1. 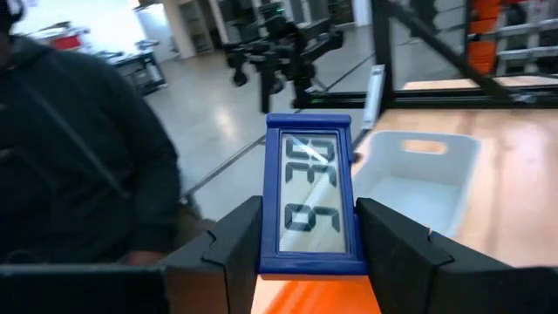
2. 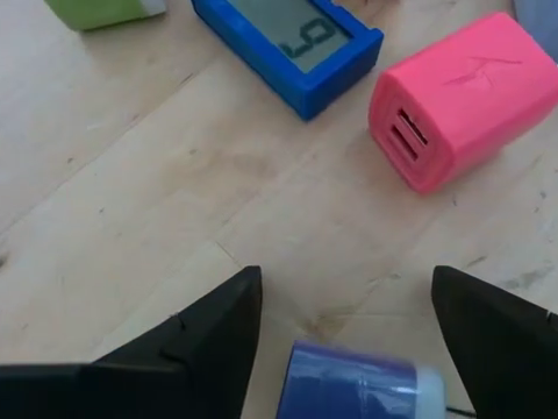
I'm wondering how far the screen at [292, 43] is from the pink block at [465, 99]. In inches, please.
About 2.2 inches, straight-line.
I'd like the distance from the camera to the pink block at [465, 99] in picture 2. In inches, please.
Depth: 3.6 inches.
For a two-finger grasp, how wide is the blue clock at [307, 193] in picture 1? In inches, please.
Looks like 1.3 inches.
